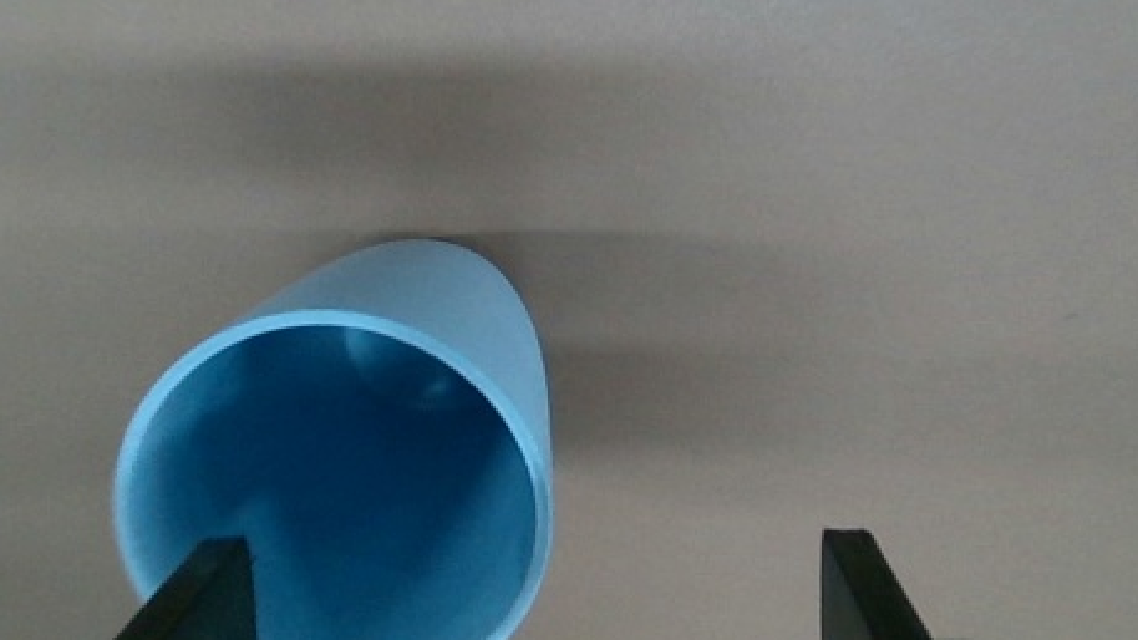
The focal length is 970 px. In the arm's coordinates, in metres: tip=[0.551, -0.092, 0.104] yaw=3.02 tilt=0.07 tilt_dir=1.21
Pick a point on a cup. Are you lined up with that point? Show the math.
Cup: pixel (359, 427)
Spot straight below the gripper: (538, 551)
Gap right in the picture ≈ -0.053 m
Gap up in the picture ≈ -0.013 m, ignoring height (the point only appears above the landing spot because of the viewpoint)
Picture right, in the arm's axes = (cos(yaw), sin(yaw)) = (cos(3.02), sin(3.02)) = (-0.993, 0.121)
Picture up, in the arm's axes = (-sin(yaw), cos(yaw)) = (-0.121, -0.993)
Move = gap right × picture right + gap up × picture up = -0.053 × (-0.993, 0.121) + (-0.013) × (-0.121, -0.993) = (0.054, 0.006) m
New position = tip + move = (0.551, -0.092) + (0.054, 0.006) = (0.605, -0.086) m
Length of the move = √(0.054² + 0.006²) = 0.054 m
Lined up (within 0.02 m)? 0.054 ≥ 0.02, so no
